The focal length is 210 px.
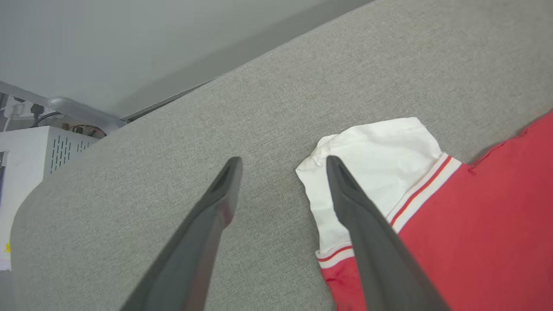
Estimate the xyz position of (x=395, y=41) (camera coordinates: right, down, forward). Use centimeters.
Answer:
(13.2, -11.8, 22.7)

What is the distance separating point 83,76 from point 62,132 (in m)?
0.23

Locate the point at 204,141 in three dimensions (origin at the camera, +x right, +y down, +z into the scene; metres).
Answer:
(-0.073, -0.007, 0.219)

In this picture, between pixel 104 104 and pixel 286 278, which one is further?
pixel 104 104

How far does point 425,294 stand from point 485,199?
20.0 centimetres

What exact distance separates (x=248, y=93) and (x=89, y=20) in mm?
253

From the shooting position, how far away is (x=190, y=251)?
63mm

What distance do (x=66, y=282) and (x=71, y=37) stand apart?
31.4cm

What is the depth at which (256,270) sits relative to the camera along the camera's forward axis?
0.616ft

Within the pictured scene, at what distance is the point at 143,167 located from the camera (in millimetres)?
220

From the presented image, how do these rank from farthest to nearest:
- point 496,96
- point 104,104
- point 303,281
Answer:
1. point 104,104
2. point 496,96
3. point 303,281

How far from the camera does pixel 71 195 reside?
0.732 feet

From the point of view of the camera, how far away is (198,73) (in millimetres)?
469

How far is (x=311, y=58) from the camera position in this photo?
23.1 centimetres

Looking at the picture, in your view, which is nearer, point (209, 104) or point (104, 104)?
point (209, 104)

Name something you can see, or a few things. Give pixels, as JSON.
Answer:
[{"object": "white box", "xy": [25, 160]}]

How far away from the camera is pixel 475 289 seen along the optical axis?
16.2cm

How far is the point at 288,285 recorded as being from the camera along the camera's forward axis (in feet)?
0.60
